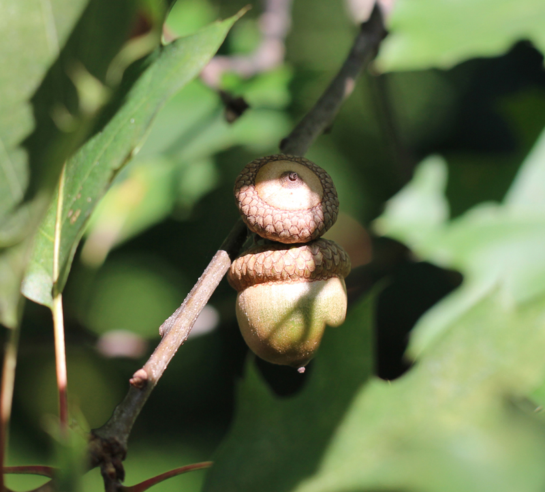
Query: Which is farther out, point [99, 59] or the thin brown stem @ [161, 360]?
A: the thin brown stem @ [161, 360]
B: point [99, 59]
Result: B
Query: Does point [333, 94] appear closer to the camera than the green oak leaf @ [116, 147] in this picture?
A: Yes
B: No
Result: B
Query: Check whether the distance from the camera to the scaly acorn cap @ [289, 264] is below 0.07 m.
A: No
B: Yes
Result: A
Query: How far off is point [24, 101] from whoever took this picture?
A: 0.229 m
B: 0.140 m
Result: B
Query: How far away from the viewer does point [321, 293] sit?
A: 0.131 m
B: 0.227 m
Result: A
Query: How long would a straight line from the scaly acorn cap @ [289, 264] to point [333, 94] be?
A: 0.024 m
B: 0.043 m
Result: B
